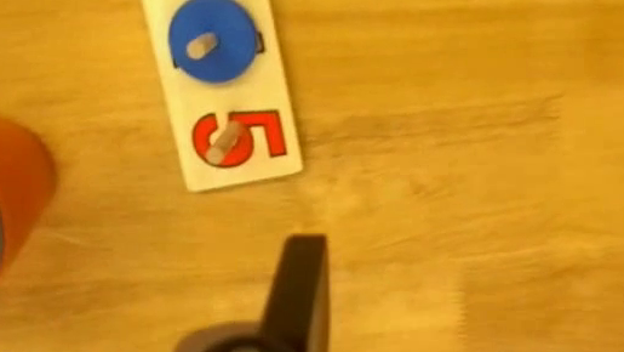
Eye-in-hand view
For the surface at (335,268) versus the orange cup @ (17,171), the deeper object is the surface at (335,268).
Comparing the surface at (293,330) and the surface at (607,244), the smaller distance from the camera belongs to the surface at (293,330).
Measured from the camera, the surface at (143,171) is 42 cm away.
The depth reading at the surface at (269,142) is 40 cm.
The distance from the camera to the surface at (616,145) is 40 cm.
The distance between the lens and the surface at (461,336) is 43 cm.
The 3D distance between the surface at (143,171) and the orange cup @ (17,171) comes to 7 cm.
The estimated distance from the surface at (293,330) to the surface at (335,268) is 30 cm.
